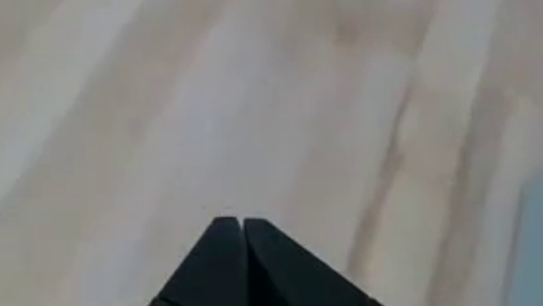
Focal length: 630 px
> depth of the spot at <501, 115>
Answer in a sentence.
Along the camera's viewing axis, the spot at <501, 115> is 0.464m out.
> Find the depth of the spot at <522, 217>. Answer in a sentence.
The range from the camera to the spot at <522, 217> is 0.424m.
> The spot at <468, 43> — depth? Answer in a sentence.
Relative to the camera, the spot at <468, 43> sits at a depth of 0.491m.
